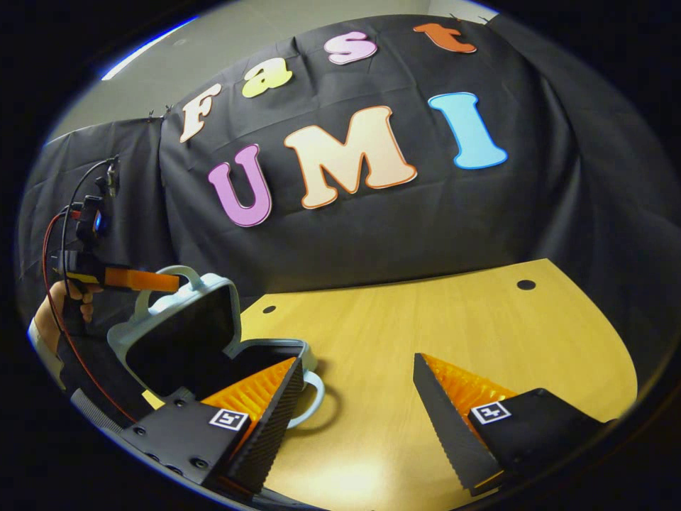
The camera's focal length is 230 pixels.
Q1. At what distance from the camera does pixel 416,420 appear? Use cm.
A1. 24.7 cm

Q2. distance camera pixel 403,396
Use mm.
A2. 306 mm

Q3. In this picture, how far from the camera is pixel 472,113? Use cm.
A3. 45.6 cm

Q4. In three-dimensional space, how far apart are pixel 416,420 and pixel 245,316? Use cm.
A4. 69.6 cm

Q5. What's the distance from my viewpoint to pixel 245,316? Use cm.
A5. 76.1 cm

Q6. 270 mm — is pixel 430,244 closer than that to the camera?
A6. No

